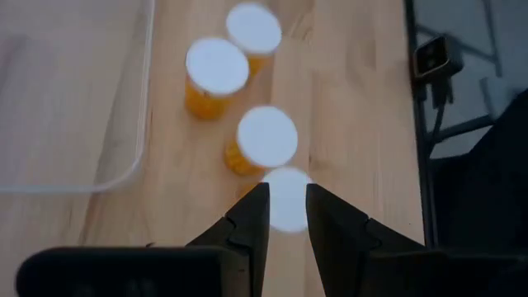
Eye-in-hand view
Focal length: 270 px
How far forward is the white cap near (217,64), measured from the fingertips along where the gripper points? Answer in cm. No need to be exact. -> 10
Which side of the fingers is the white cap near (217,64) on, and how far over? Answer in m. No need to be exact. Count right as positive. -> -0.05
